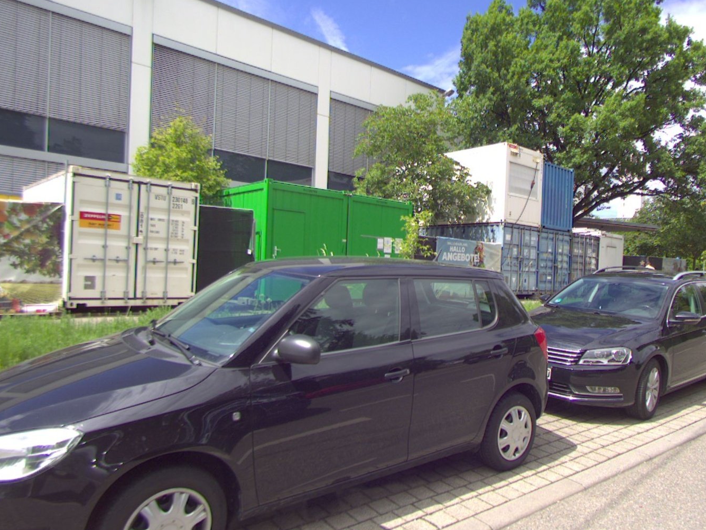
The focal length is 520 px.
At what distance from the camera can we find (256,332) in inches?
163

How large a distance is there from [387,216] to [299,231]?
3004mm

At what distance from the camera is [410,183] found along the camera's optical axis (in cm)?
1631

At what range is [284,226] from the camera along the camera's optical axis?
13.1 meters

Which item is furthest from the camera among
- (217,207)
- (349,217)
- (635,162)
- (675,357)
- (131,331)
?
(635,162)

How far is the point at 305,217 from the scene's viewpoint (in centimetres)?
1350

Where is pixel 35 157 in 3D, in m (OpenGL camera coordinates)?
(-10.28, 3.35, -18.07)

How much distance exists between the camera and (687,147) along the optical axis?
77.9ft

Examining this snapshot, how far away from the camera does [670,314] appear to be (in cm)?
555

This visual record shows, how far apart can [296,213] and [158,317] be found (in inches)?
392

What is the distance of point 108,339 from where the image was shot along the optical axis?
3.16 metres

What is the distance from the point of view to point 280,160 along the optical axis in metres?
23.7

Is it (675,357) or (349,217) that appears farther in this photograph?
(349,217)

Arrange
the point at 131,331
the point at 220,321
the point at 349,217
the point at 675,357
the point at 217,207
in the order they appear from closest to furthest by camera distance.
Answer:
the point at 131,331 → the point at 220,321 → the point at 675,357 → the point at 217,207 → the point at 349,217

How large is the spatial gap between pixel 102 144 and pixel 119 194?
9836mm

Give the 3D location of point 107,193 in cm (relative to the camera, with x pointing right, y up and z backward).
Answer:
(-477, 134, -1072)

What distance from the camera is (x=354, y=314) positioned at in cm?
374

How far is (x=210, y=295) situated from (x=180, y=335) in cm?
89

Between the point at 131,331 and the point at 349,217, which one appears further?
the point at 349,217

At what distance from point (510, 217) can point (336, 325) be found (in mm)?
16043

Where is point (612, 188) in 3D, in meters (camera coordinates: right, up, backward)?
(15.83, 4.49, -30.83)

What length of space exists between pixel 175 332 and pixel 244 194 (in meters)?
11.1
